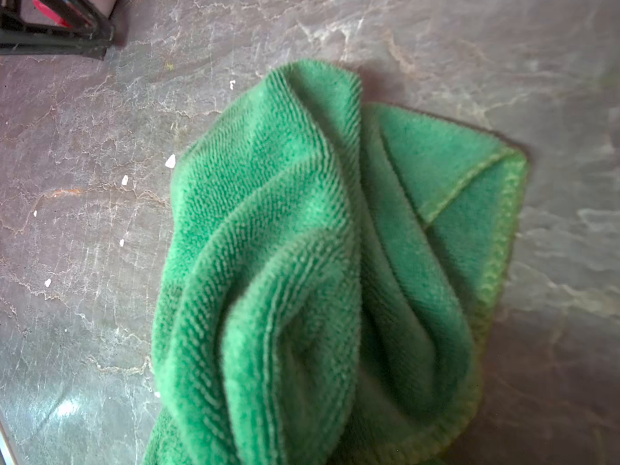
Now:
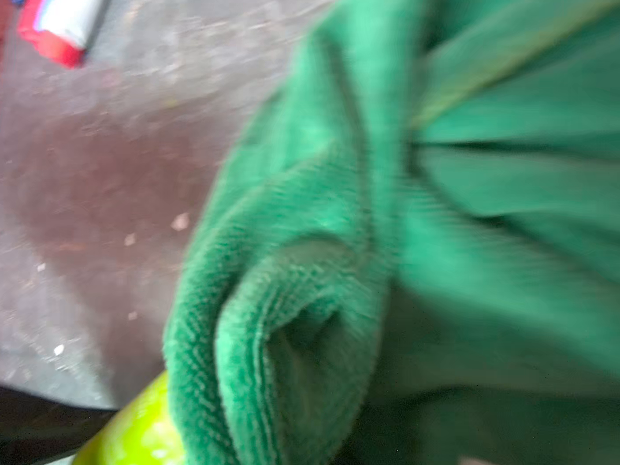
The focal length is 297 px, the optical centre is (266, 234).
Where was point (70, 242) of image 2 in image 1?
[67, 188]
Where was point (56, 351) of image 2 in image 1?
[45, 284]
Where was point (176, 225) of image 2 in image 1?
[167, 164]
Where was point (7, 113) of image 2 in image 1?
[9, 79]
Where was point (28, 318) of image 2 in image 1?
[18, 260]
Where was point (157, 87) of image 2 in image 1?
[159, 54]
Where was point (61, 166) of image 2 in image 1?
[62, 124]
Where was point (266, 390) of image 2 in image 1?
moved
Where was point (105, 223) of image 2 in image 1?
[103, 168]
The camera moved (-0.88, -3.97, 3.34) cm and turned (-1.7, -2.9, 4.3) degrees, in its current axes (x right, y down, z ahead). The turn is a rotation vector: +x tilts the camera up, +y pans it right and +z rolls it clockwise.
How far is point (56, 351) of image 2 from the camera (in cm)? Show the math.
In image 1: (45, 284)
Lens distortion: small, but non-square pixels can throw off triangulation
Depth ≈ 23.3 cm
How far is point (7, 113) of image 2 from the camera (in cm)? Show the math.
In image 1: (9, 79)
Lens distortion: small, but non-square pixels can throw off triangulation
Depth ≈ 40.9 cm
